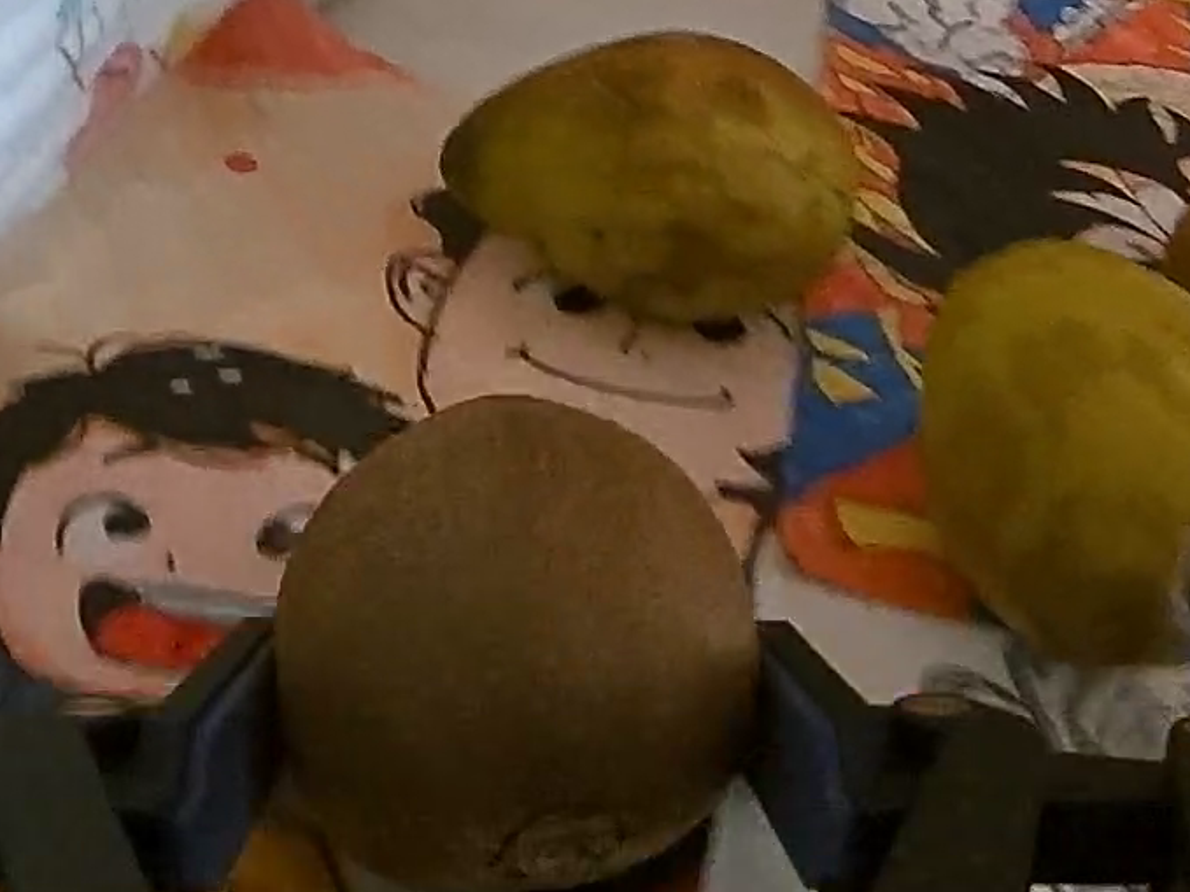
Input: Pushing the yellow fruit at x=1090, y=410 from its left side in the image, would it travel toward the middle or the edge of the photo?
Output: the edge
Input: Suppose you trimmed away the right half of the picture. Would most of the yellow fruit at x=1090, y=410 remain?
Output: no
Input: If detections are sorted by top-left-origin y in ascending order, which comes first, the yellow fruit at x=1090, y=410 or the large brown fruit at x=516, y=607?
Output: the yellow fruit
